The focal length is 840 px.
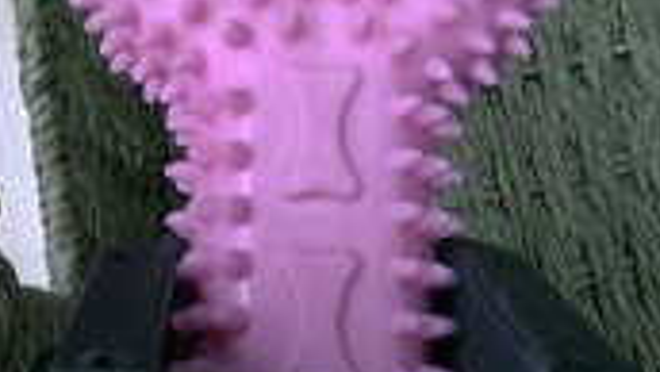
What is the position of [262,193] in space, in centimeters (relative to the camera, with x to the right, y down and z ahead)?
(-0.7, 0.1, 7.9)

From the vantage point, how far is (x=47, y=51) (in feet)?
0.489

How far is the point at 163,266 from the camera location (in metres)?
0.086

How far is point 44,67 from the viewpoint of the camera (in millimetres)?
146

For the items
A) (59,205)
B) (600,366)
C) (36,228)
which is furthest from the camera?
(36,228)

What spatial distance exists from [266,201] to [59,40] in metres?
0.096

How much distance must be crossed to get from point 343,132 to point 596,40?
144 millimetres

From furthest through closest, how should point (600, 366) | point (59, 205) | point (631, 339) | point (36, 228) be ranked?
point (36, 228) → point (631, 339) → point (59, 205) → point (600, 366)

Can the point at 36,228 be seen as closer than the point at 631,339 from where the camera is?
No

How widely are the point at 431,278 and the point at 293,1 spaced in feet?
0.098

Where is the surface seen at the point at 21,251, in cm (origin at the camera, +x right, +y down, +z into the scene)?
(-8.4, 1.8, 21.7)

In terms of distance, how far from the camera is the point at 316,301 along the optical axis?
77mm

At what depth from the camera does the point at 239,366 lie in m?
0.076

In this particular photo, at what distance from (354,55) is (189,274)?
0.026 metres

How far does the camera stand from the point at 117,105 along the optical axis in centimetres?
18.9

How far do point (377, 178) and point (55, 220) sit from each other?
7.9 cm

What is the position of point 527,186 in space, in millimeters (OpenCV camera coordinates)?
(45, 0, 204)

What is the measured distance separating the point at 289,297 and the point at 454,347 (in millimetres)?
20

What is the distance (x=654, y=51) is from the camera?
0.676 feet

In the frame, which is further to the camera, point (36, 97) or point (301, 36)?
point (36, 97)

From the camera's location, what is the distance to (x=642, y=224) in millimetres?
201

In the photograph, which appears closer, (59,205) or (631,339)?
(59,205)

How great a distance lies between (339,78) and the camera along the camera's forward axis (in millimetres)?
81
